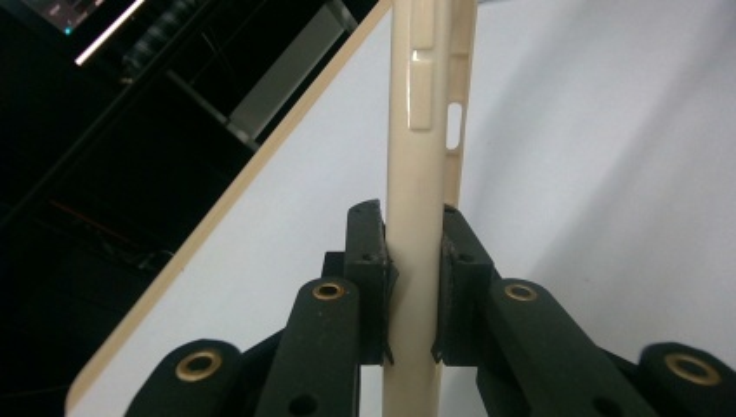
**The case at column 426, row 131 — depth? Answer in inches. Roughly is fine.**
~3 inches

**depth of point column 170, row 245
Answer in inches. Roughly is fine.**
~60 inches

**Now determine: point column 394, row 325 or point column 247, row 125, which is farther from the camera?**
Point column 247, row 125

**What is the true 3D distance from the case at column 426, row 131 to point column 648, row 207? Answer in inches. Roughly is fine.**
~5 inches

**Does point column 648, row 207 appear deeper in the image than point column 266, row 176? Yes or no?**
No

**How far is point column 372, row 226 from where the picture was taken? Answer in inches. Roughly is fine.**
~4 inches

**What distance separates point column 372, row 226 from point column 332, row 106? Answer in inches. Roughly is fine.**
~13 inches

